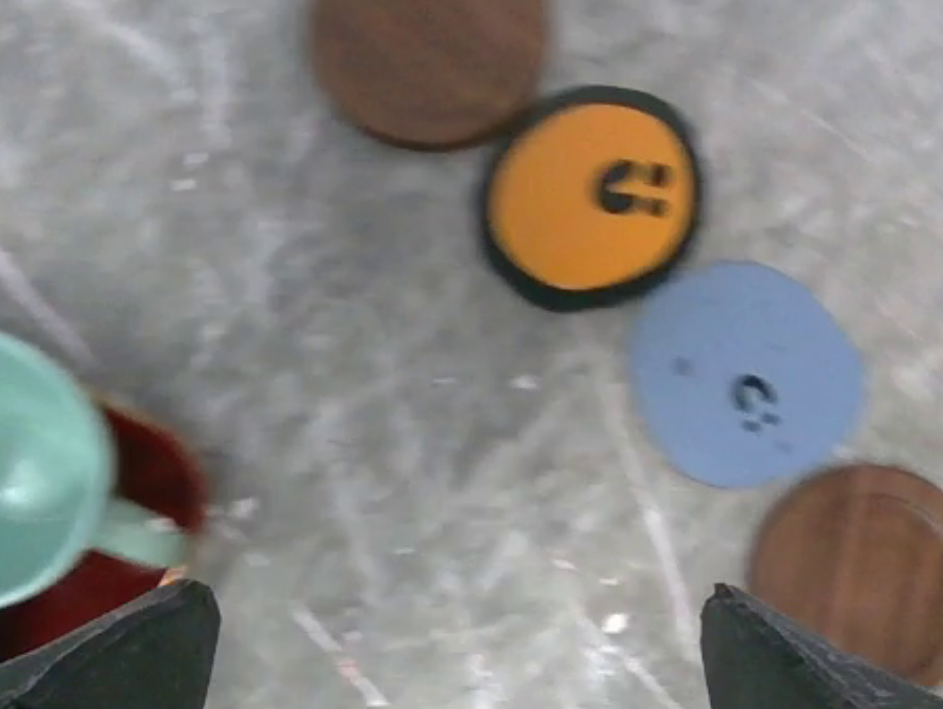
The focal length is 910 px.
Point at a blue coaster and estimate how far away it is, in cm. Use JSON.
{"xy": [742, 357], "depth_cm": 33.8}
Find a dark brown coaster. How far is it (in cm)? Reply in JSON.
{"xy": [866, 556], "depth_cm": 33.5}
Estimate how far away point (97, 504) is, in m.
0.267
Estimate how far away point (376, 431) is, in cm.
33.4
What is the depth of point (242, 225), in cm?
33.4
